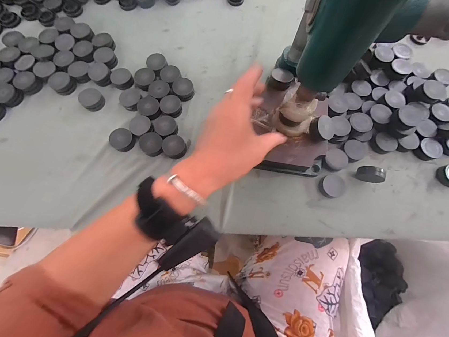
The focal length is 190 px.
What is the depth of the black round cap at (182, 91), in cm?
31.8
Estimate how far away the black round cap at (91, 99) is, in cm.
31.2
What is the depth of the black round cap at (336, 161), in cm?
28.9
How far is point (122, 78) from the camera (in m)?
0.314
